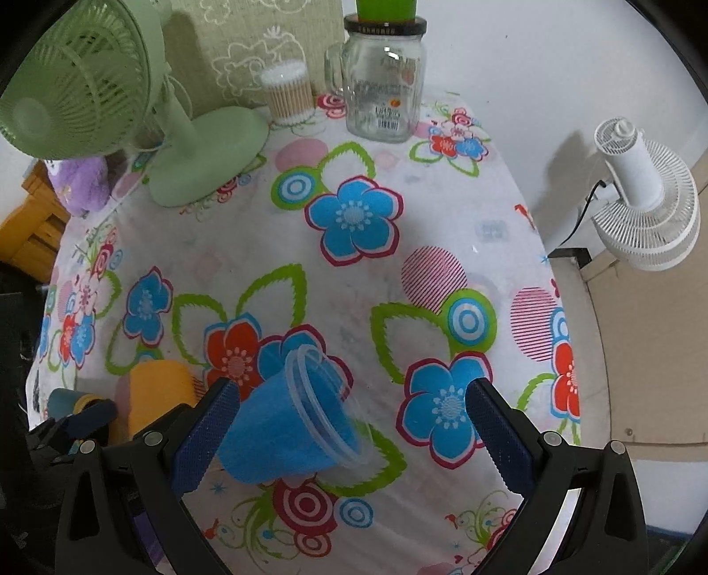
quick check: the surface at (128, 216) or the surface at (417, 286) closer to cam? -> the surface at (417, 286)
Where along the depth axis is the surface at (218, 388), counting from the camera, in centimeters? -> around 9.6 centimetres
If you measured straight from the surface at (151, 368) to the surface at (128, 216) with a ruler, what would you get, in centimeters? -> around 25.0 centimetres
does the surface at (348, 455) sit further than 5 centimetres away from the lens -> yes
